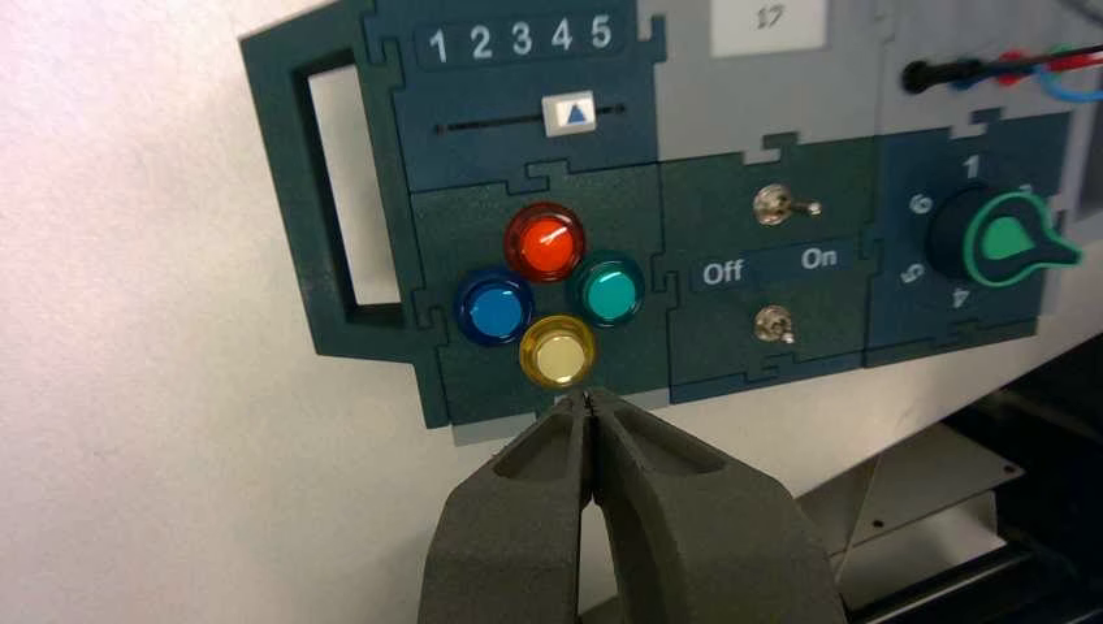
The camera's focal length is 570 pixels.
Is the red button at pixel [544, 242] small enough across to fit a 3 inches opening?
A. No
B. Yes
B. Yes

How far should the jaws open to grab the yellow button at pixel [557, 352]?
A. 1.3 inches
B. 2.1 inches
A. 1.3 inches

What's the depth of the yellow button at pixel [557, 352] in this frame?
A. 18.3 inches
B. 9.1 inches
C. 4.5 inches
B. 9.1 inches

